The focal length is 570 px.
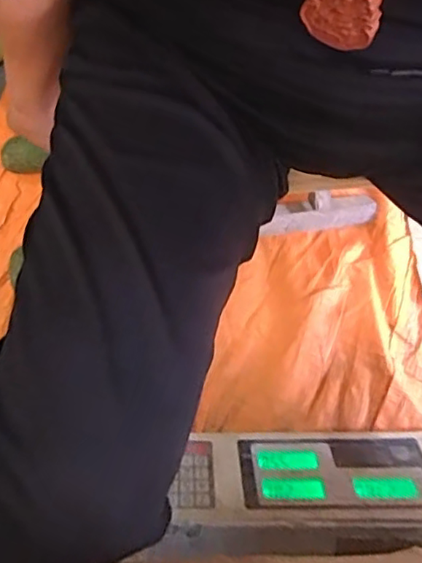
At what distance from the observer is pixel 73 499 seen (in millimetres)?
272

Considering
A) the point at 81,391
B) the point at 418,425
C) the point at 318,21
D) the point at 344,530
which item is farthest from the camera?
the point at 418,425

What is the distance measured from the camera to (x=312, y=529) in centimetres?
53.7

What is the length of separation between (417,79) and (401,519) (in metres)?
0.400

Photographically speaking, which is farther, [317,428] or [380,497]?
[317,428]

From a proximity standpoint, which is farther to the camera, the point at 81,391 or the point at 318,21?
the point at 81,391

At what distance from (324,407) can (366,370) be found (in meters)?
0.060

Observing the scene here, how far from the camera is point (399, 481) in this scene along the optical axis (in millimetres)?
602

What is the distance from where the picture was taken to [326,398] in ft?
2.182

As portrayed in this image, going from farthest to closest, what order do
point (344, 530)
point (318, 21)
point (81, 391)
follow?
1. point (344, 530)
2. point (81, 391)
3. point (318, 21)

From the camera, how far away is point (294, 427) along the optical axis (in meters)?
0.655

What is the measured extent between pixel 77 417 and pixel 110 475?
2.9 centimetres

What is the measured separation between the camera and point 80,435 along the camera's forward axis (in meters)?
0.275

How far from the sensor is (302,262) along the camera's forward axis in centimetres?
70.0

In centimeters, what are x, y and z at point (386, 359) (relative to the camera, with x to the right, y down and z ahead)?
(18.6, 7.5, 66.5)

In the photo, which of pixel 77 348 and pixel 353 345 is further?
pixel 353 345

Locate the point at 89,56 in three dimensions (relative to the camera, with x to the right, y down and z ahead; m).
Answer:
(-0.082, -0.151, 0.360)

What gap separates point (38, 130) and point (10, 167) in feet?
0.373

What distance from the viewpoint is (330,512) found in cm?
55.3

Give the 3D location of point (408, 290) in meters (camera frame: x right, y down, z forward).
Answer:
(0.225, 0.003, 0.694)

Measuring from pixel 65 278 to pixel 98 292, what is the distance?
0.062ft

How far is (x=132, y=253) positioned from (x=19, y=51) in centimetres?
25.3

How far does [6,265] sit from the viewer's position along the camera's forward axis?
668mm
